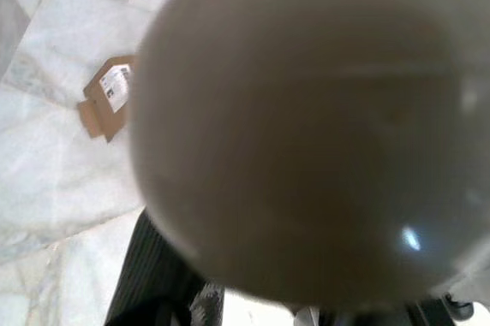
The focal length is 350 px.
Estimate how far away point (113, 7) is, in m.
0.84
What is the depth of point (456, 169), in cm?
6.6
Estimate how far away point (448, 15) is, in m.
0.09
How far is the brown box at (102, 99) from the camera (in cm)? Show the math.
Actual span ~ 17.6 cm
Opposite edges: (98, 136), (108, 59)
Apparent span = sqrt((108 - 98)**2 + (136 - 59)**2) = 78 px
Depth = focal length * actual span / apparent span = 350 * 17.6 / 78 = 79.0 cm
